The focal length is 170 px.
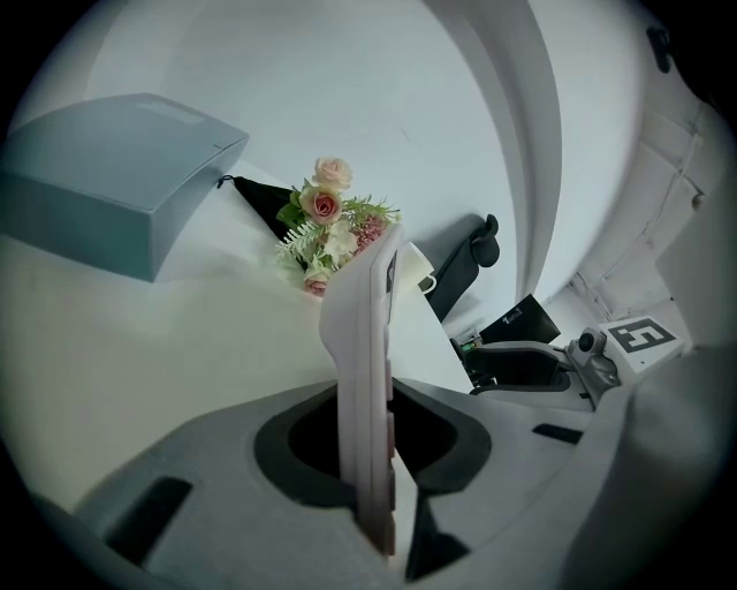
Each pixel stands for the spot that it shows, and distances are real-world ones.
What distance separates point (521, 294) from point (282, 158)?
2.99m

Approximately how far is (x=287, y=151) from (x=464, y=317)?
195.9cm

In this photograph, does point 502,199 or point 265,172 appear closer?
point 265,172

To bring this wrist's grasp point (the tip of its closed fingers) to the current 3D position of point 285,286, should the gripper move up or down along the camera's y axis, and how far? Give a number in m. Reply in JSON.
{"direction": "up", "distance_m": 0.061}

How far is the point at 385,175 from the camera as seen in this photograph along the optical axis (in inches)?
17.26

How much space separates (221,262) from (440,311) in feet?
2.96

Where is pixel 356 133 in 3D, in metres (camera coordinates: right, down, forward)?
(-0.031, -0.384, 0.330)

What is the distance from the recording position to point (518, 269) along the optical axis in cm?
130.9

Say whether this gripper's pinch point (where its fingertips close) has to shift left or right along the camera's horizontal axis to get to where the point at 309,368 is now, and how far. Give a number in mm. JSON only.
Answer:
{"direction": "left", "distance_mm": 60}

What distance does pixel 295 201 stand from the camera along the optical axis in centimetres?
21.1

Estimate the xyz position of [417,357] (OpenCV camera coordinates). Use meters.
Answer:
(0.082, 0.111, 0.283)

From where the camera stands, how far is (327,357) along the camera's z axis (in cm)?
15.9

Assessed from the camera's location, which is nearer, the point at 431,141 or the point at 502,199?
the point at 431,141

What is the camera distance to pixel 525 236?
0.93 metres

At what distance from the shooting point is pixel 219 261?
0.434 ft

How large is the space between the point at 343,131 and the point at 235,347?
0.47 metres

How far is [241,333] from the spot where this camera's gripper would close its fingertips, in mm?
109

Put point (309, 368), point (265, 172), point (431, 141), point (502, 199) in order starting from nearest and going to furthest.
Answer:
point (309, 368)
point (265, 172)
point (431, 141)
point (502, 199)

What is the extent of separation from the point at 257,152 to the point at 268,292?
366 mm

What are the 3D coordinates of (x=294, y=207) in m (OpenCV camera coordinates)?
(-0.107, -0.121, 0.222)

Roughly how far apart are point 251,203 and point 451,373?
49.0 centimetres

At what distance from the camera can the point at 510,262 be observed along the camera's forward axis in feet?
3.71

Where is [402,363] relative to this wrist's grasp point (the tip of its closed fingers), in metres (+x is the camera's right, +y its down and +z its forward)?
(0.040, 0.050, 0.132)

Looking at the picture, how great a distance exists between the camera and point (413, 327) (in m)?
0.35

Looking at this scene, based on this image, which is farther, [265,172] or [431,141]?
[431,141]

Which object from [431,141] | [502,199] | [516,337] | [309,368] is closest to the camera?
[309,368]

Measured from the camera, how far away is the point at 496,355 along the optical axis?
0.15 metres
